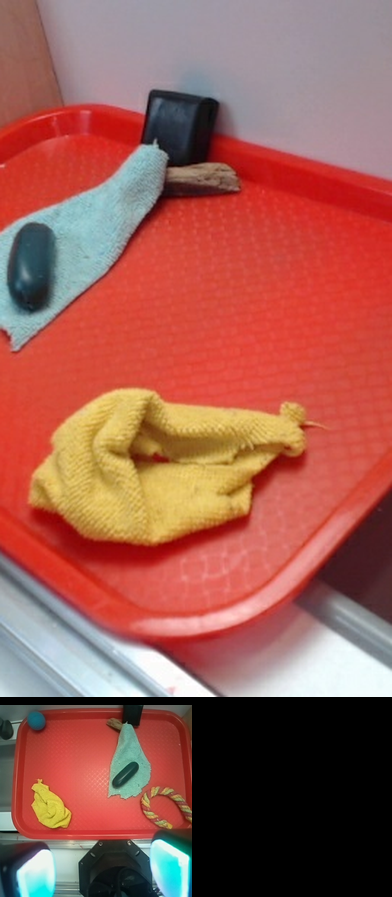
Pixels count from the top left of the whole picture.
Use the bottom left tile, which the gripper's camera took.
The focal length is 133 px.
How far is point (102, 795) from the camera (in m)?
0.294
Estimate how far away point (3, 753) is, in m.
0.304
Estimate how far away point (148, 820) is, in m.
0.293
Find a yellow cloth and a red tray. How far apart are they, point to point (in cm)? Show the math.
Yellow cloth: pixel (49, 807), depth: about 25.4 cm
Red tray: pixel (83, 749), depth: about 30.3 cm
Difference in the image plane: about 14.4 cm
Depth difference = 30.3 - 25.4 = 4.9 cm
Straight-line distance = sqrt(difference in the image plane^2 + depth difference^2) = sqrt(14.4^2 + 4.9^2) = 15.2 cm
